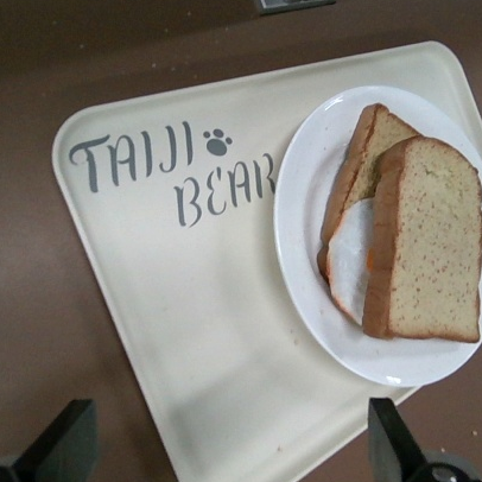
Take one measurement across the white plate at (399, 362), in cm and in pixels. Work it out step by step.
Real size ≈ 21.8 cm
Opposite edges: (389, 87), (389, 384)
Size in the image = 384 - 87 = 297 px
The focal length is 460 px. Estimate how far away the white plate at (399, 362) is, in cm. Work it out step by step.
Distance from the camera = focal length × real size / size in the image = 460 × 21.8 / 297 = 33.8 cm
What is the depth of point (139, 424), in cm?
26.7
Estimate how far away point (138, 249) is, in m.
0.280
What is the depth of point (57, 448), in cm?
12.2
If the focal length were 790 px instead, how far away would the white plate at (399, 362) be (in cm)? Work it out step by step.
Distance from the camera = focal length × real size / size in the image = 790 × 21.8 / 297 = 58.0 cm
